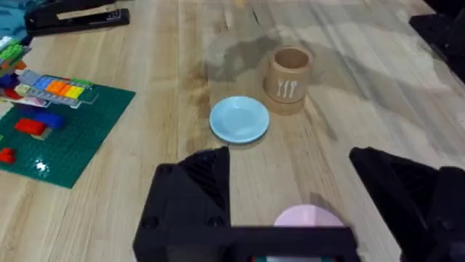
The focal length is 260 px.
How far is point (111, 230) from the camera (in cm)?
28.0
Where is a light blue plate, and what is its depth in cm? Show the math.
Location: (240, 116)
Endpoints: (209, 119), (269, 119)
Span in pixels = 269 − 209 = 60 px
Physical span ≈ 7.9 cm
Distance from the camera = focal length × physical span / span in pixels = 260 × 7.9 / 60 = 34.2 cm
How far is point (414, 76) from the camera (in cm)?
40.7
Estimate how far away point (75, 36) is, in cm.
49.3
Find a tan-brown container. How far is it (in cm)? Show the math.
Location: (291, 60)
Endpoints: (282, 102), (294, 47)
Span in pixels = √((294 − 282)² + (102 − 47)²) = 56 px
Physical span ≈ 7.7 cm
Distance from the camera = focal length × physical span / span in pixels = 260 × 7.7 / 56 = 35.8 cm
